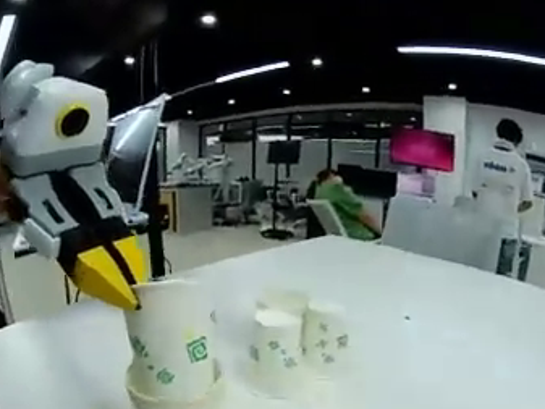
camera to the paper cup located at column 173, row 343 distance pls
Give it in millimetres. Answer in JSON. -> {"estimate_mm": 193}
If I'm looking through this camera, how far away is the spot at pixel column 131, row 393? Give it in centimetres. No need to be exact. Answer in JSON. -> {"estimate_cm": 19}
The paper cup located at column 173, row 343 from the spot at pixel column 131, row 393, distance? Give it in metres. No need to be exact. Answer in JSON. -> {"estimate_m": 0.05}
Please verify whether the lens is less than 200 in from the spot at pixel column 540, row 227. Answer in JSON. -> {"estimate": true}
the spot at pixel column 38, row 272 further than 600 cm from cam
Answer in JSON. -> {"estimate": false}
